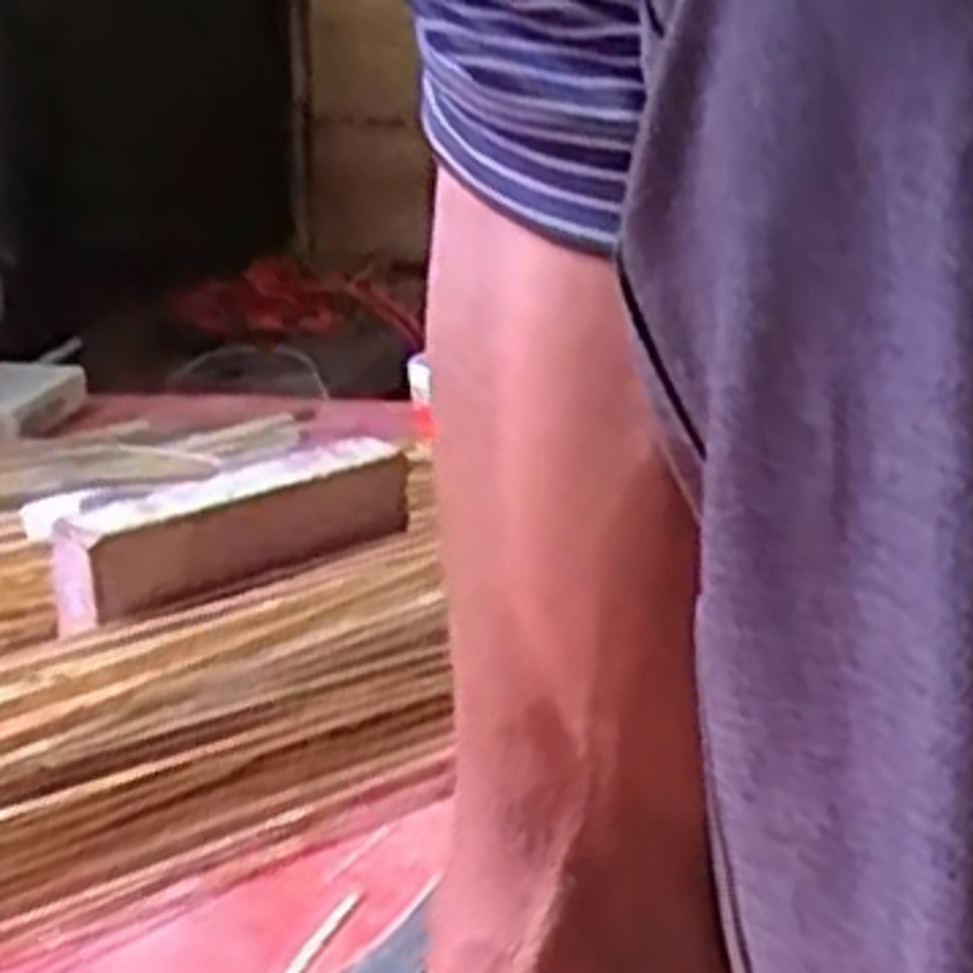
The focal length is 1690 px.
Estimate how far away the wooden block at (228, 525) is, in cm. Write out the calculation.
Opposite edges: (50, 582), (409, 467)
True size ≈ 22.3 cm
Size in pixels = √((409 - 50)² + (582 - 467)²) = 377 px
Distance from the camera = focal length × true size / size in pixels = 1690 × 22.3 / 377 = 100.0 cm
